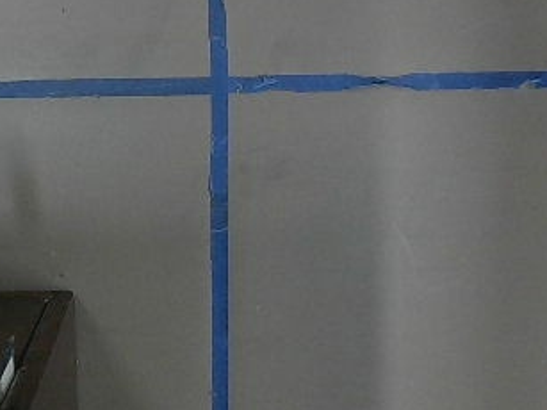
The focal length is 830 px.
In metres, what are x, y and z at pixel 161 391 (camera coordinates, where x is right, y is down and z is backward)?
(-0.067, 0.111, -0.498)

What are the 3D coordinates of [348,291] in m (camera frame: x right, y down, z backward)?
(0.044, 0.051, -0.498)

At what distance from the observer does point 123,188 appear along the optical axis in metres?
0.469

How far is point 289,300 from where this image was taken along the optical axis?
1.624 feet

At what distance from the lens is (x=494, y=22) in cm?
47.5

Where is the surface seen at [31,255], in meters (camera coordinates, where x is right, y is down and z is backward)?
(-0.140, 0.030, -0.471)

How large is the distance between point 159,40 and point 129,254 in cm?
12.4

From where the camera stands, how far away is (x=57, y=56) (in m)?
0.449

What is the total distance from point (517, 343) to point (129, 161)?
0.258 meters

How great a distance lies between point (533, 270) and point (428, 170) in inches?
3.53

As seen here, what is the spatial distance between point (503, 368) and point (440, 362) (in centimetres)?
3.9

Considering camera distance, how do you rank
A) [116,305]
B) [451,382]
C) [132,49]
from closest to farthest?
[132,49] → [116,305] → [451,382]

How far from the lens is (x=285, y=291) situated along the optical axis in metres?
0.494

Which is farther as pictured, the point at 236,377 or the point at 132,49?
the point at 236,377

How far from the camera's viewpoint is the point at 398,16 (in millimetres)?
468

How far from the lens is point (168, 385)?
49.7 centimetres

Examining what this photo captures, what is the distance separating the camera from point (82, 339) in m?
0.485

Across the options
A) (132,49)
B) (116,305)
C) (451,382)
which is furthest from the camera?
(451,382)

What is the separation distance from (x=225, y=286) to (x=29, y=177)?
5.11 inches

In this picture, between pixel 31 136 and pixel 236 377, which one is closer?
pixel 31 136

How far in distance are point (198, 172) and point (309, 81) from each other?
0.266 feet

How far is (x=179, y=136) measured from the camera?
46.7 centimetres

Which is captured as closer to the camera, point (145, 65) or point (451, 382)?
point (145, 65)
